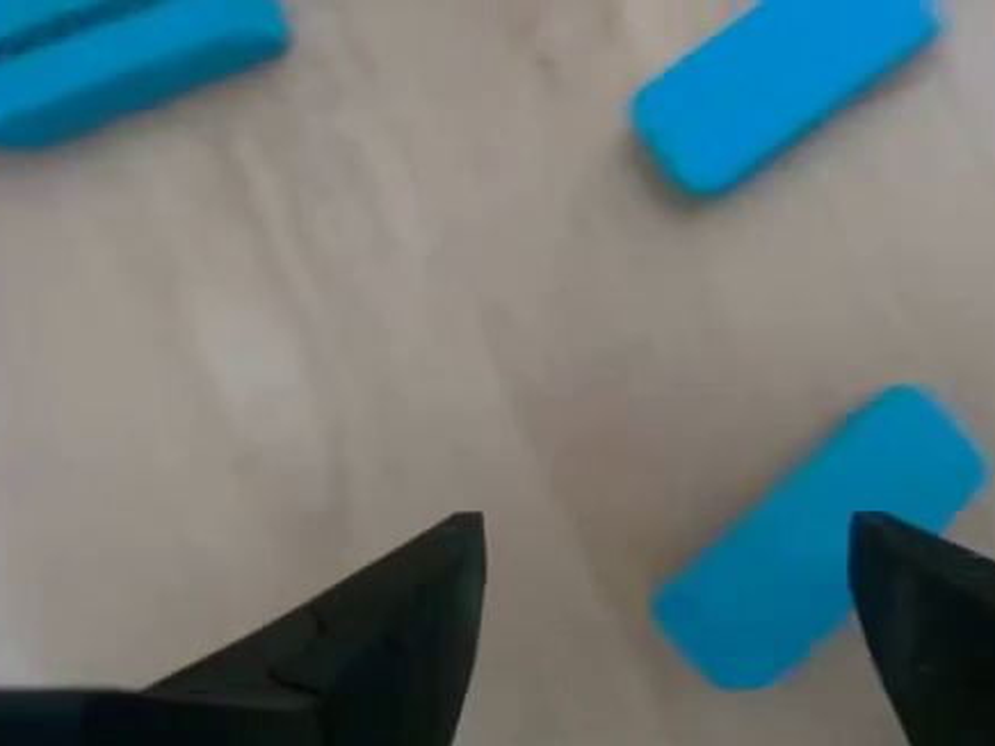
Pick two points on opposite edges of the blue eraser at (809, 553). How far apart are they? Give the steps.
Physical size: about 6.0 cm
Edge pixels: (692, 660), (955, 421)
Size in the image = sqrt((955 - 692)^2 + (660 - 421)^2) = 355 px
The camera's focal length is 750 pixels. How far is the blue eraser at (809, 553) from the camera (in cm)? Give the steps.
Depth = focal length * physical size / size in the image = 750 * 6.0 / 355 = 12.7 cm
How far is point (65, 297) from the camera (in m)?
0.130
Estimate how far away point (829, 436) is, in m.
0.131
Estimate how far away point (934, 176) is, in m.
0.134
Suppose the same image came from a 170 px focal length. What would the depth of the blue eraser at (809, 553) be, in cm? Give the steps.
Depth = focal length * physical size / size in the image = 170 * 6.0 / 355 = 2.9 cm
